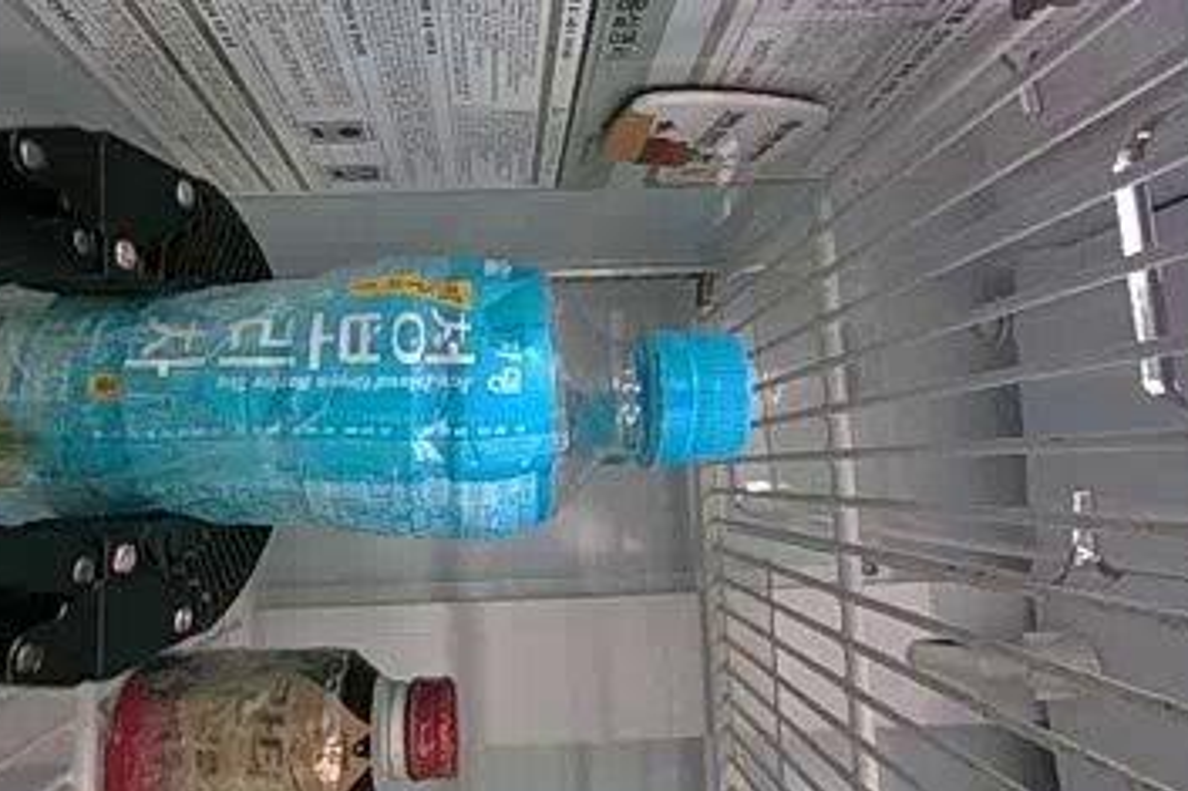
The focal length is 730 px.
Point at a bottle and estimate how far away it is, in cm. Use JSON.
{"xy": [243, 728], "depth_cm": 26.1}
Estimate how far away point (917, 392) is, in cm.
21.9
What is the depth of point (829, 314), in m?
0.268
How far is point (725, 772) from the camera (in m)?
0.412
